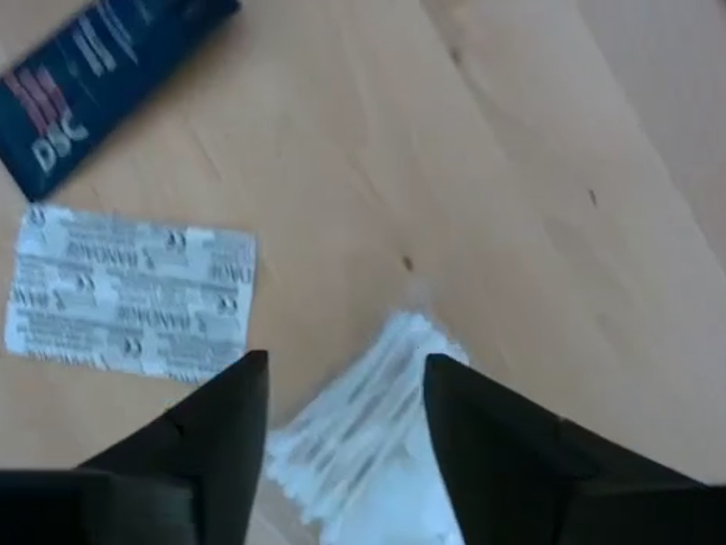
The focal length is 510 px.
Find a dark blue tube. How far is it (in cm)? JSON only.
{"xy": [100, 66], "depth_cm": 16.5}
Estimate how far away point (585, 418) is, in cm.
18.1
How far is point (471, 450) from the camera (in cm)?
8.2
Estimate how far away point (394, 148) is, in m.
0.18
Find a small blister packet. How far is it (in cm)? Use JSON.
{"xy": [133, 296], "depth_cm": 18.5}
